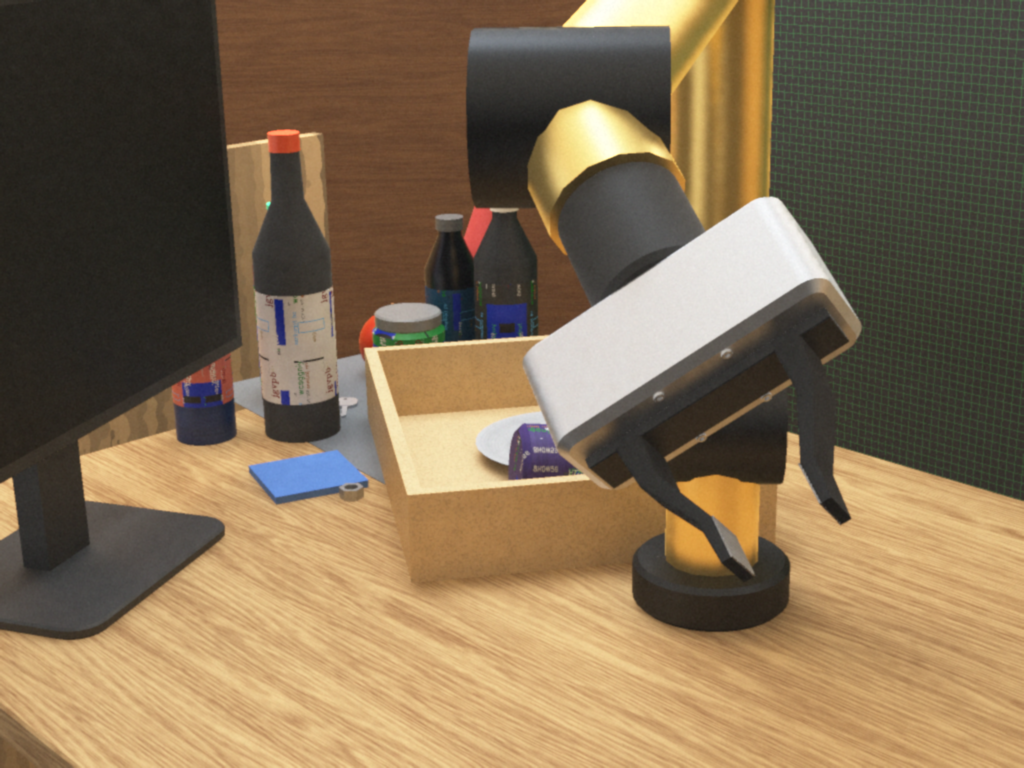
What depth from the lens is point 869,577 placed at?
1.208 metres

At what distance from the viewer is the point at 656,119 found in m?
0.734

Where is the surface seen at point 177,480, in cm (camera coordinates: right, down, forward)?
(-31.2, 9.0, 143.3)

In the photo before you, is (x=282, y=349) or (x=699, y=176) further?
(x=282, y=349)

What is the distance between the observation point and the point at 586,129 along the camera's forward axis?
0.726m

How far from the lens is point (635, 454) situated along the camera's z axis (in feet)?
2.142

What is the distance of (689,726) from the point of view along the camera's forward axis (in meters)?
1.003

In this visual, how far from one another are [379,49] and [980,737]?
3282 millimetres

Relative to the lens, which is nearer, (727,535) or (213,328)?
(727,535)

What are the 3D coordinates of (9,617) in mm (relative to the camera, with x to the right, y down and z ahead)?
(-376, 175, 1149)

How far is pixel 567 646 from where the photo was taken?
1.110 meters

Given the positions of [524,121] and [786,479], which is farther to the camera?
[786,479]

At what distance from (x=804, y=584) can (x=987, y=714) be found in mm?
216

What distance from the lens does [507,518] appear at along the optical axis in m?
1.210

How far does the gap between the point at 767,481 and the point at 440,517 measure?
0.258 m

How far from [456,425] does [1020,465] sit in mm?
627

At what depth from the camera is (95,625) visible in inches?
44.79
